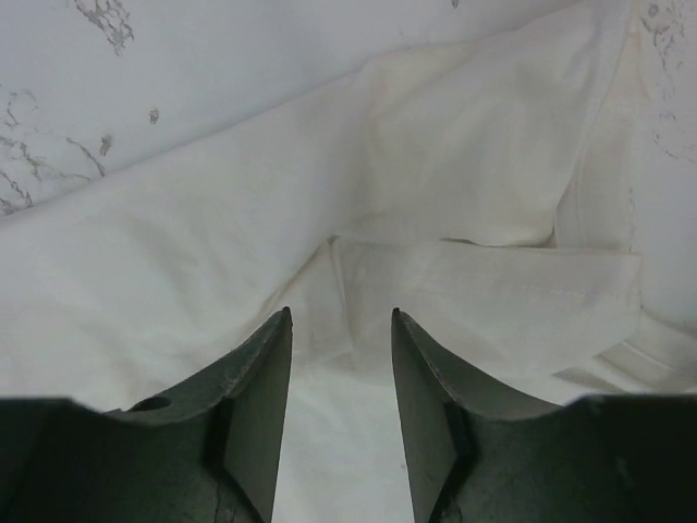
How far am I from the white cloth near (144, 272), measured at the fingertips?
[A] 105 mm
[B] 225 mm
[A] 105 mm
